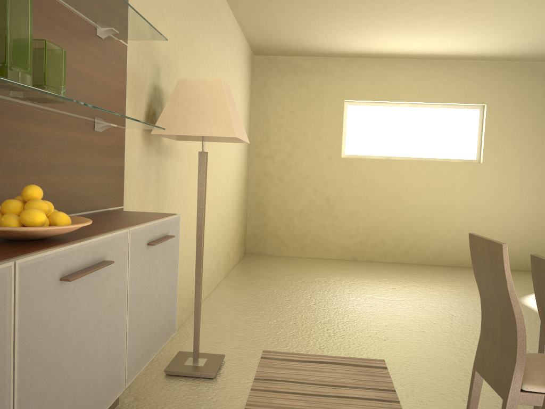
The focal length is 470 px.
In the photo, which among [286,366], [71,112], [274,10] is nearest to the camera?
[71,112]

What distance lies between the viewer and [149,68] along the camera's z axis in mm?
2790

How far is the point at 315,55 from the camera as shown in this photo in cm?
689

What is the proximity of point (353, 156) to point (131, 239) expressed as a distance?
5.77 m

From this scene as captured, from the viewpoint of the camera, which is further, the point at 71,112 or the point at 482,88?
the point at 482,88

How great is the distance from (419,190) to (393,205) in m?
0.44

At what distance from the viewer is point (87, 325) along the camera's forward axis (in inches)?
52.9

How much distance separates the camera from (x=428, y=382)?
9.61 feet

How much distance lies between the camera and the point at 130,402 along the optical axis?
2.50 m

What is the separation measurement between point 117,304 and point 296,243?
5682 mm

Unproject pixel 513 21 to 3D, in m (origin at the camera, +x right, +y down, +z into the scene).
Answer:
(2.60, -1.97, 5.08)

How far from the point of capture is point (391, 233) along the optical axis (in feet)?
23.0

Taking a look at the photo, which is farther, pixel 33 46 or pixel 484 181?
pixel 484 181

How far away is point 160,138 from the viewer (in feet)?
9.98

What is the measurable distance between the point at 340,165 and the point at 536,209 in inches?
113

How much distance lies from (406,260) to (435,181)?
1242 millimetres

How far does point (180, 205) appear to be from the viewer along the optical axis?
3563mm

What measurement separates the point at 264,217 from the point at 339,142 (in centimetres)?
159

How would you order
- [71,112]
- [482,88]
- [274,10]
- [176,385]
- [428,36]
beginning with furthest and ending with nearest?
[482,88], [428,36], [274,10], [176,385], [71,112]

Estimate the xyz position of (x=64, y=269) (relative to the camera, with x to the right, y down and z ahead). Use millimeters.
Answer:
(-531, 165, 1202)

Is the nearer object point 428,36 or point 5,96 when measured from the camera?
point 5,96

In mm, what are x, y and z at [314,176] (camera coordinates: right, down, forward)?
(626, -418, 7069)

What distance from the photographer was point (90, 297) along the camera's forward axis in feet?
4.44
